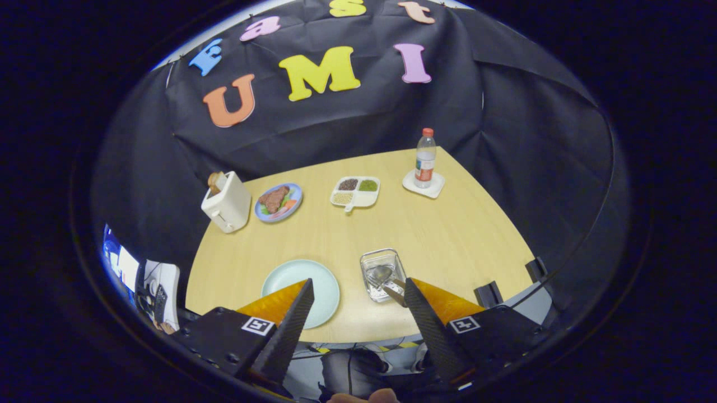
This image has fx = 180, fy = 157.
Q: From the viewpoint of this shot, is the pale plate at pixel (324, 295) under 100 mm away? True or false?
A: False
Q: From the viewpoint of this shot, is the spot at pixel (310, 226) under 400 mm away? True or false?
A: False
Q: From the viewpoint of this shot, is the spot at pixel (383, 150) under 700 mm away? True or false?
A: False
Q: From the viewpoint of this shot, is the spot at pixel (309, 336) under 500 mm away? True or false?
A: True
Q: From the viewpoint of this shot, is the spot at pixel (274, 249) under 1100 mm away? True or false?
A: True
Q: From the viewpoint of this shot, is the spot at pixel (283, 296) under 50 mm away? True or false?
A: False
